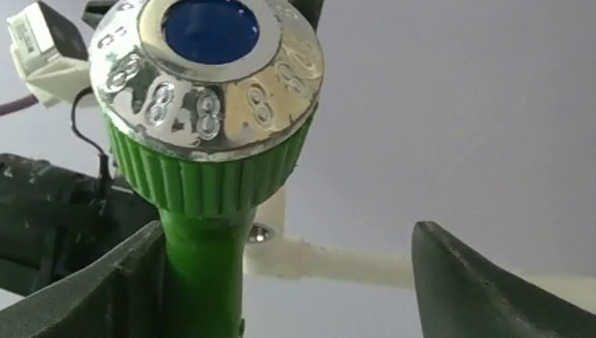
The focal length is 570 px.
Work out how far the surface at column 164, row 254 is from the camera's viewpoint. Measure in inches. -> 5 in
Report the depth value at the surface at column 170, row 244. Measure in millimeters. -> 120 mm
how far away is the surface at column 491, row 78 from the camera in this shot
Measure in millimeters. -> 669 mm
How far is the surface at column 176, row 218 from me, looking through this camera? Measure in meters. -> 0.11 m
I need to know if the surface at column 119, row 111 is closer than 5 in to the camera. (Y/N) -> Y
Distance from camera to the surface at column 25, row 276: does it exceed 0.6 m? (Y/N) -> N
